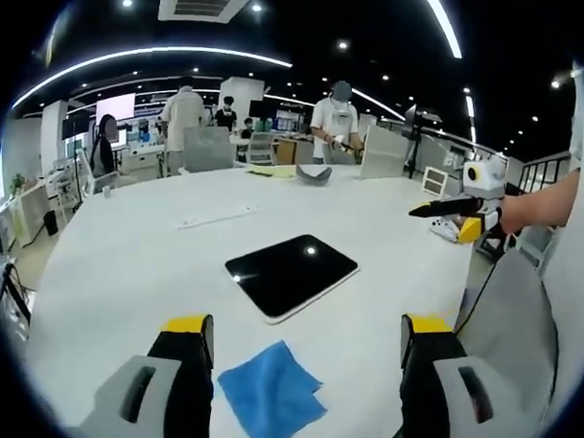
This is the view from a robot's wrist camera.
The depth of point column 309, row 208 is 0.666 meters.
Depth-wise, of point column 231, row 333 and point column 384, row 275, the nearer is point column 231, row 333.
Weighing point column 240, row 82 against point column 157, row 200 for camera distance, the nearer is point column 157, row 200.
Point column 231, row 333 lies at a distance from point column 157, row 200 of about 0.602 meters.
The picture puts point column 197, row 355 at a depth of 0.063 meters.
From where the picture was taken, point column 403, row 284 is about 0.353 meters away.
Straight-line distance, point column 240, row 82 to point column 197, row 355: 6.605 meters.
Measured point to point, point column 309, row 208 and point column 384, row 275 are 0.352 meters apart.
